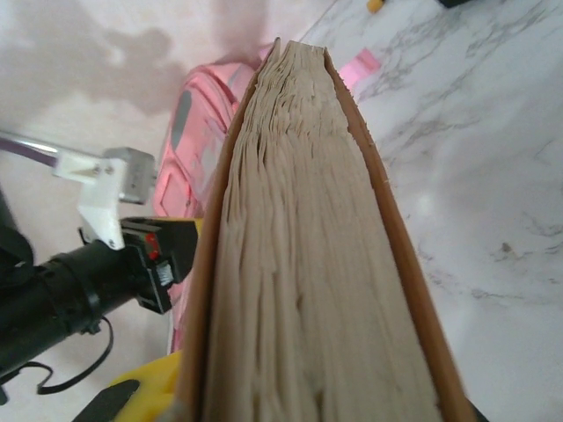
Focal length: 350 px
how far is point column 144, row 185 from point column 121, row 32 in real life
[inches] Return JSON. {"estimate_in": 12.8}
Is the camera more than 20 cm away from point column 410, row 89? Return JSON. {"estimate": true}
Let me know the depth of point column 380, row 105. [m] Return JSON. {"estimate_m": 0.341}
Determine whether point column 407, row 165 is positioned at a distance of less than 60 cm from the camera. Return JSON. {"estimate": true}
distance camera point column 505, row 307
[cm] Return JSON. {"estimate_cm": 21.7}
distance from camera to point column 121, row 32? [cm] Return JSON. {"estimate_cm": 47.0}
